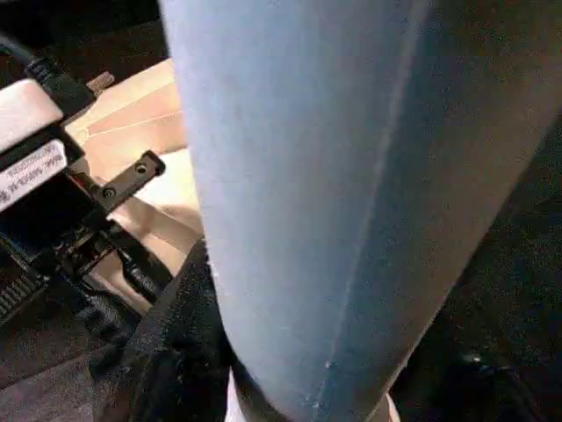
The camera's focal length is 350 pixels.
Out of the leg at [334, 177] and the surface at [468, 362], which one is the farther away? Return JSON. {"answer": "surface at [468, 362]"}
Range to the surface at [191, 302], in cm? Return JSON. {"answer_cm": 7.6}
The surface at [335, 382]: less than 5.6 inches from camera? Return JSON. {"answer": true}
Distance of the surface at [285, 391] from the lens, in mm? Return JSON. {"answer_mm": 75}
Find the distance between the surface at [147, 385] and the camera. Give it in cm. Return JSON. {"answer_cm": 5.7}
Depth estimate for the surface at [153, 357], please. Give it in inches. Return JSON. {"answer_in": 2.4}
